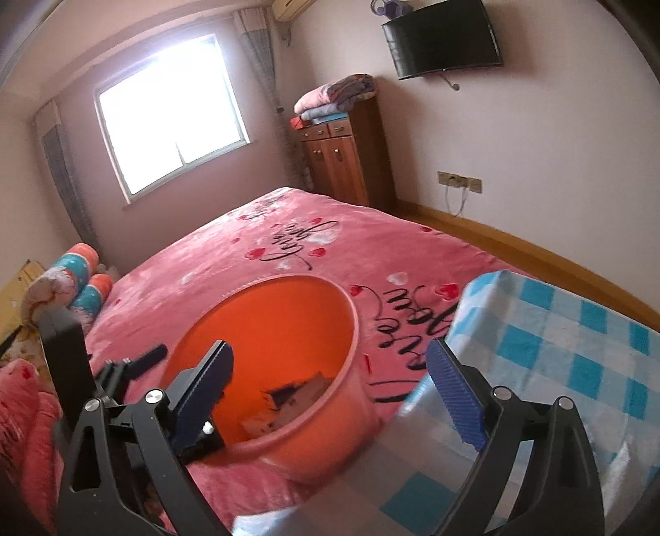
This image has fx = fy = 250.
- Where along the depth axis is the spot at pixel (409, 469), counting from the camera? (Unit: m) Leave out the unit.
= 0.19
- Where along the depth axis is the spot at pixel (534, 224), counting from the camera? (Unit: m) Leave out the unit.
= 1.08
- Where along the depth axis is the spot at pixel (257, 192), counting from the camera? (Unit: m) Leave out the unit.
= 2.52
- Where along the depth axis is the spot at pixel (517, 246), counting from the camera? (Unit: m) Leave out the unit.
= 1.25
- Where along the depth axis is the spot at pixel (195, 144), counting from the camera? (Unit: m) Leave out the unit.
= 2.08
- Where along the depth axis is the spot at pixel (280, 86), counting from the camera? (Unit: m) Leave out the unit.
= 2.06
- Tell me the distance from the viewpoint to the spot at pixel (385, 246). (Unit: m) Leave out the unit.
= 0.71
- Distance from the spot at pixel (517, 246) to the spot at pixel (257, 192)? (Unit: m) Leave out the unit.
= 2.41
